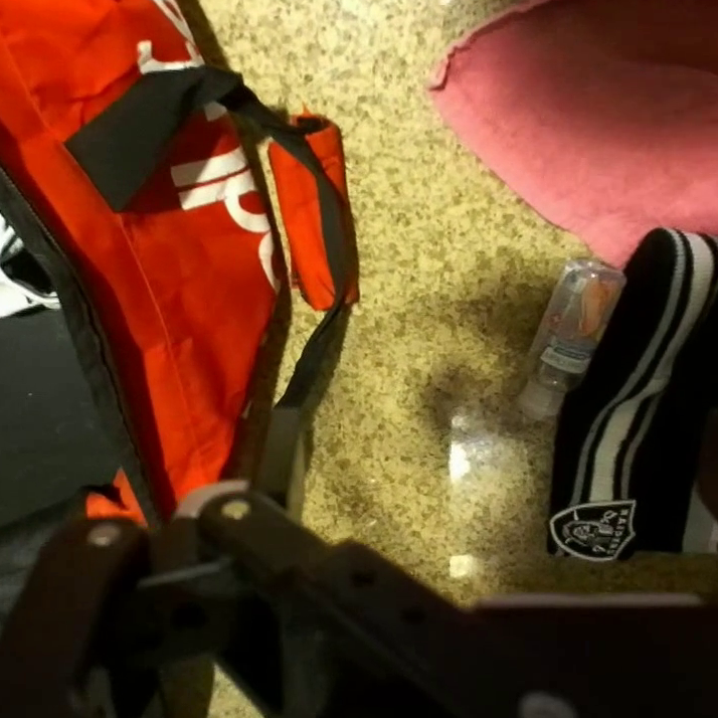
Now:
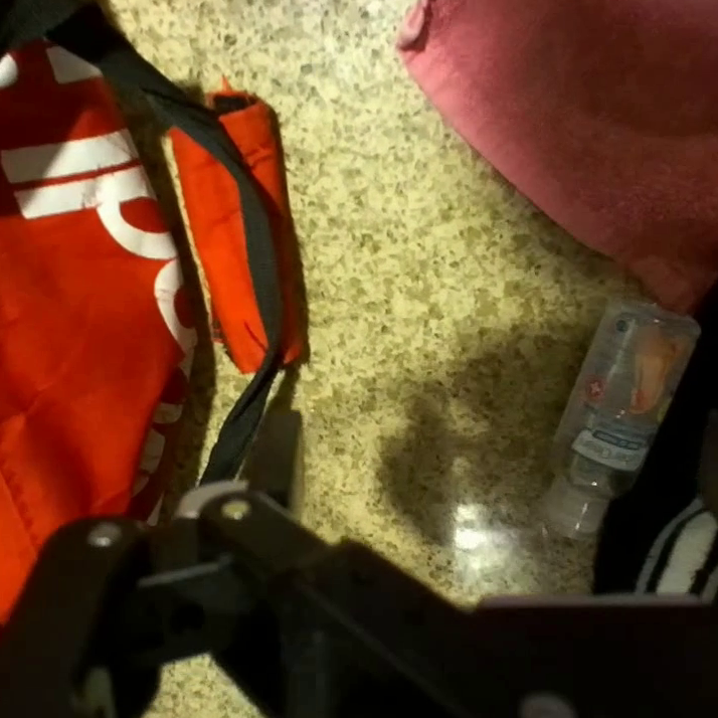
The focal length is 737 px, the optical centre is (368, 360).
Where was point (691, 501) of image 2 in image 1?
[617, 393]
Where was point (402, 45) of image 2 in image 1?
[430, 87]
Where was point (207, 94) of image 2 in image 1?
[291, 115]
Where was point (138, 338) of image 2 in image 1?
[252, 287]
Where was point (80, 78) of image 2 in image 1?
[219, 116]
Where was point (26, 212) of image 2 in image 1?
[184, 205]
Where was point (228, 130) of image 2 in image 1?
[311, 145]
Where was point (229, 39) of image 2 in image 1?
[308, 77]
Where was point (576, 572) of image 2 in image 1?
[542, 446]
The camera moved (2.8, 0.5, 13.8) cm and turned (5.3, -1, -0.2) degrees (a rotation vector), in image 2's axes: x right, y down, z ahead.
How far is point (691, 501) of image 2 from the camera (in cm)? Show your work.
Match in image 1: (617, 393)
Lens distortion: small
With the camera's turn undone = (617, 393) rotated by (-5.3, 1, 0.2) degrees = (633, 463)
Shift in x = 633 - 691 = -58 px
Pixels from centre = 633 - 368 = 265 px
Depth = (focal length * move right - pixels from centre * move ahead) / shift = (737 * 2.8 - 265 * 13.8) / (-58) = (2063.6 - 3657) / (-58) = -1593.4 / (-58) = 27.5 cm
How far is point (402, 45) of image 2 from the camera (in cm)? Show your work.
Match in image 1: (430, 87)
Lens distortion: small
With the camera's turn undone = (430, 87) rotated by (-5.3, 1, 0.2) degrees = (442, 162)
Shift in y = 162 - 45 = 117 px
Pixels from centre = 162 - 360 = -198 px
Depth = (focal length * move down - pixels from centre * move ahead) / shift = (737 * 0.5 - (-198) * 13.8) / 117 = (368.5 - (-2732.4)) / 117 = 3100.9 / 117 = 26.5 cm
